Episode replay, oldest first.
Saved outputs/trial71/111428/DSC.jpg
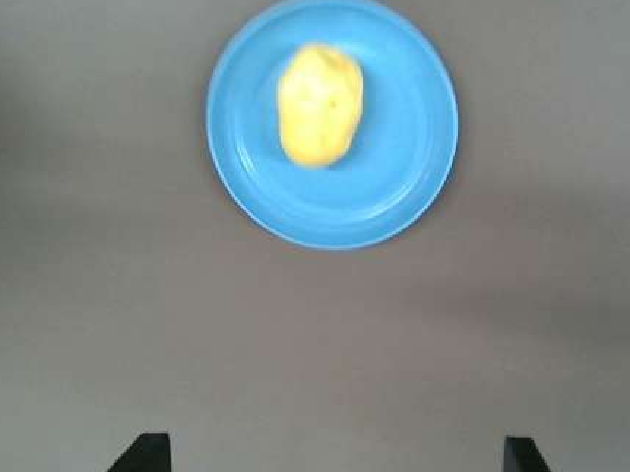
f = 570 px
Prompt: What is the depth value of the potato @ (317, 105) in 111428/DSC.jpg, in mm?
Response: I'd say 412 millimeters.

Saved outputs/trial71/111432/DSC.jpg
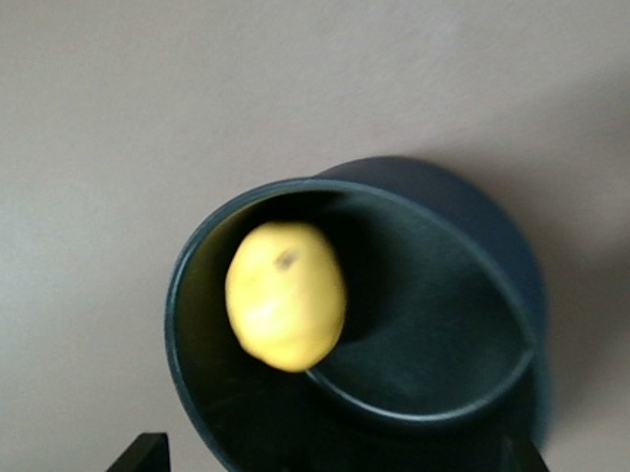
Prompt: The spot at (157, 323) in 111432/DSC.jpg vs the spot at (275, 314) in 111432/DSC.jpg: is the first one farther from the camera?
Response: Yes

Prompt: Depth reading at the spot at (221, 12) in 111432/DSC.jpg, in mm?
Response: I'd estimate 304 millimeters.

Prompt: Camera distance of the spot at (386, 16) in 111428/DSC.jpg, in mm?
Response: Approximately 434 millimeters.

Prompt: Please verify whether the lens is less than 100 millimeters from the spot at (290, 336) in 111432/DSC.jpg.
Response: No

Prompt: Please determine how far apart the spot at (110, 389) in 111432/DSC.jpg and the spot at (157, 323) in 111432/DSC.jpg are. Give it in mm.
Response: roughly 79 millimeters

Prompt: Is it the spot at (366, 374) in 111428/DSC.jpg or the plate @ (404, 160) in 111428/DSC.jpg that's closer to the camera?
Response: The plate @ (404, 160) in 111428/DSC.jpg is closest.

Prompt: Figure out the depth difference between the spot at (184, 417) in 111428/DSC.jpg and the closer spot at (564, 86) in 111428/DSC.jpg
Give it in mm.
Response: Approximately 143 millimeters.

